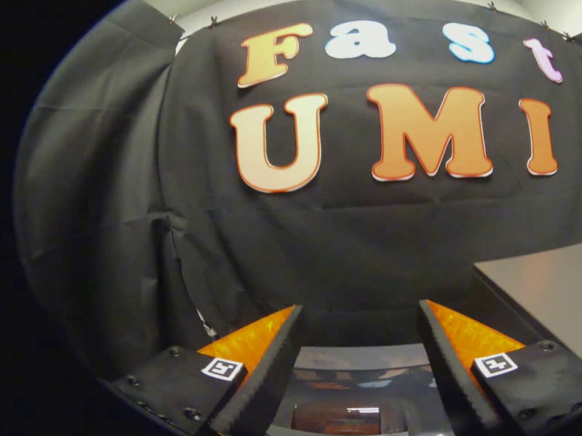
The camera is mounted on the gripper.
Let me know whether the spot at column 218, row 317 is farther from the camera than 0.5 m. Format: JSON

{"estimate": true}

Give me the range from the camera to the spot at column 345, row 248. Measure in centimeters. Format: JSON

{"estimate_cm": 55.4}

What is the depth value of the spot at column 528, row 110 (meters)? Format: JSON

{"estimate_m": 0.349}

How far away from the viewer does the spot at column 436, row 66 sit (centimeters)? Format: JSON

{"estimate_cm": 43.4}

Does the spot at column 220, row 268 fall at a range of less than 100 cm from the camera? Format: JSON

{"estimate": true}

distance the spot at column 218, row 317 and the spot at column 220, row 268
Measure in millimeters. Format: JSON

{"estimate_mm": 211}

